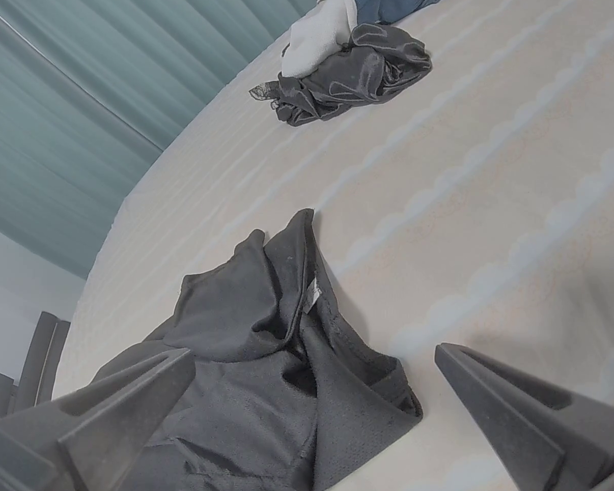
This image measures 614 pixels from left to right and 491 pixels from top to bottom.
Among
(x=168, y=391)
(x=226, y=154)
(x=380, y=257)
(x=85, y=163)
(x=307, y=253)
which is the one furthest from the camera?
(x=85, y=163)

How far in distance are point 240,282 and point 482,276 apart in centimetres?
19.9

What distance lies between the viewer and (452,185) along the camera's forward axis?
0.169m

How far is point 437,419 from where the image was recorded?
11.1 centimetres

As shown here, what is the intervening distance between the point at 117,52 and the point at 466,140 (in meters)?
1.761

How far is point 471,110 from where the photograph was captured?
0.604ft

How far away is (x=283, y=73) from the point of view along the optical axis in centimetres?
35.4

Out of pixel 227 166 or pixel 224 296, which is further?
pixel 227 166

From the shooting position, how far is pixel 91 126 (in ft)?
4.117

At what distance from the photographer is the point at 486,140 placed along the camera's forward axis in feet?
0.537

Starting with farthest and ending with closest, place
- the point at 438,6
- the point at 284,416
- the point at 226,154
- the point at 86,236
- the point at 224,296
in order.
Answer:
the point at 86,236, the point at 226,154, the point at 438,6, the point at 224,296, the point at 284,416

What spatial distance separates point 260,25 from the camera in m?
1.156

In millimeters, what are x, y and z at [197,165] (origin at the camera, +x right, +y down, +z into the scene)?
(-276, -199, 615)

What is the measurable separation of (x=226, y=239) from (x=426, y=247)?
9.79 inches

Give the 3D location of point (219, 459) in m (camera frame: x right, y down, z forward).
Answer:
(-0.063, 0.157, 0.159)

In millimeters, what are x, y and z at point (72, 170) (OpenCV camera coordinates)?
(-1619, -481, 1392)

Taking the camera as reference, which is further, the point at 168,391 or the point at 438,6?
the point at 438,6

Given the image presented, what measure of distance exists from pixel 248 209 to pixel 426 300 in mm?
251

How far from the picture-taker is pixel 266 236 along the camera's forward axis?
0.916 feet

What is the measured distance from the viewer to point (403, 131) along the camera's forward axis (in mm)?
224

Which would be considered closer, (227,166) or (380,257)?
(380,257)

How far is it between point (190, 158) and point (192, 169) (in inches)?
4.92

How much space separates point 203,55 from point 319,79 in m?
1.355
